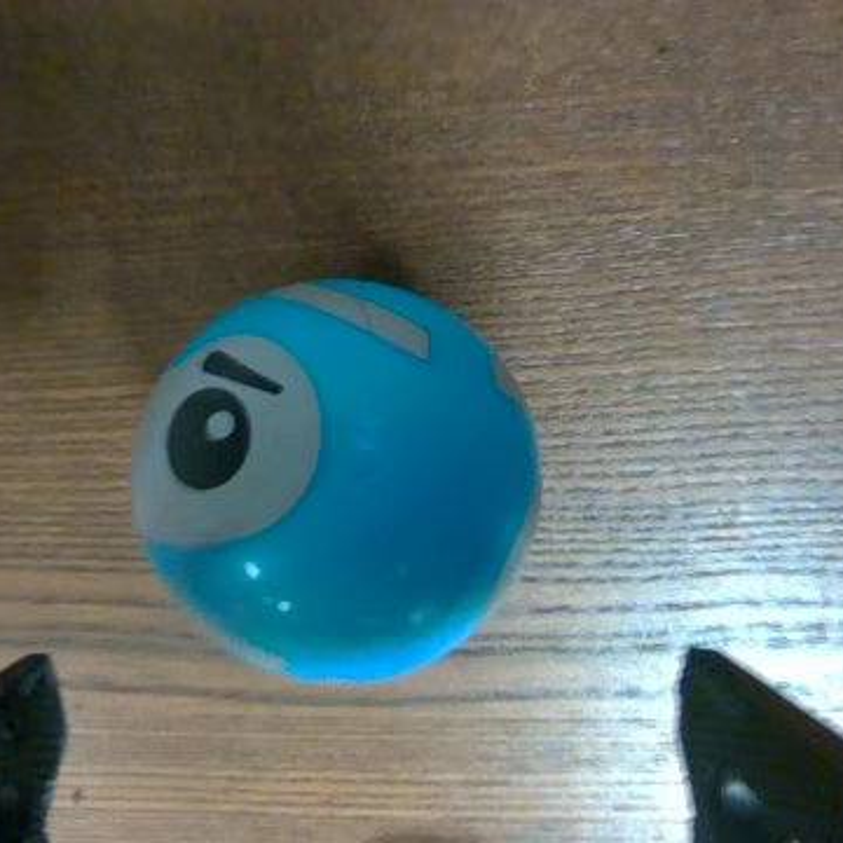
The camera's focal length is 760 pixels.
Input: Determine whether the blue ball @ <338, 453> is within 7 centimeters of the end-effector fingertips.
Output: yep
